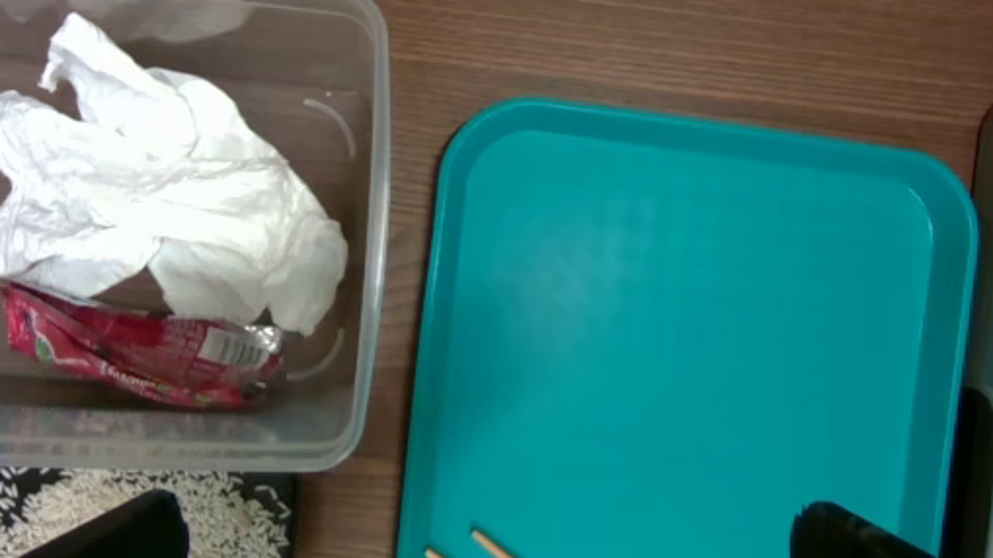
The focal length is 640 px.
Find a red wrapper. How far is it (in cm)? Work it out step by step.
Position in the image: (188, 361)
Edge pixels: (9, 328), (270, 376)
Size in the image = √((270 - 9)² + (376 - 328)²) = 265 px
Real size ≈ 12.4 cm
Depth = focal length × real size / size in the image = 640 × 12.4 / 265 = 29.9 cm
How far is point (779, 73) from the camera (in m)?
0.36
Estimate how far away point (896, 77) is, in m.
0.36
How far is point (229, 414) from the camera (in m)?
0.30
